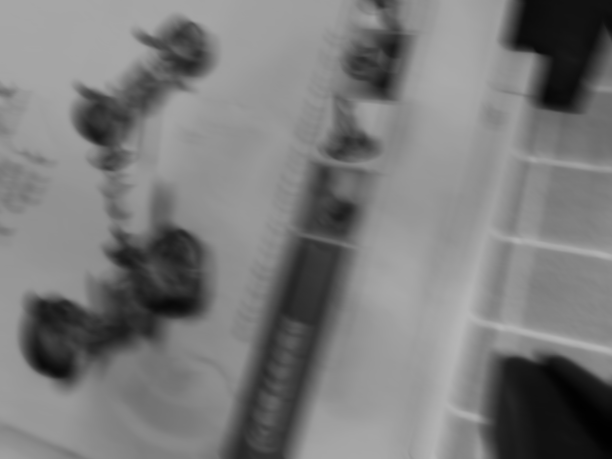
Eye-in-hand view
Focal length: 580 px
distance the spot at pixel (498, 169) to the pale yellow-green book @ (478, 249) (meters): 0.032
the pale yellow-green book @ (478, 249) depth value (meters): 0.208
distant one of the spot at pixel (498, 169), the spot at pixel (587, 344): spot at pixel (587, 344)
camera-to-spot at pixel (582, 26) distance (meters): 0.217
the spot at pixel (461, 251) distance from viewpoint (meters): 0.209
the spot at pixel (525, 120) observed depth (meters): 0.221
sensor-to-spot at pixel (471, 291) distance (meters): 0.211
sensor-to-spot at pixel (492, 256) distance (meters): 0.272
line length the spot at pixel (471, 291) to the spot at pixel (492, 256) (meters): 0.068
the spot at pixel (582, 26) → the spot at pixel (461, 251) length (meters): 0.096
